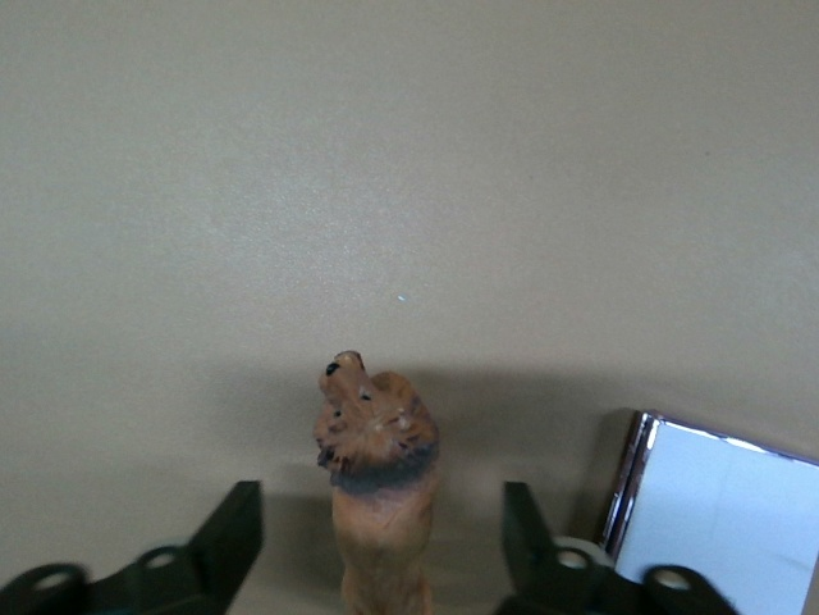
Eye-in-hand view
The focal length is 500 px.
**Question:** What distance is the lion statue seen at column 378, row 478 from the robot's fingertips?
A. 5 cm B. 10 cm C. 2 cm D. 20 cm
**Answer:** A. 5 cm

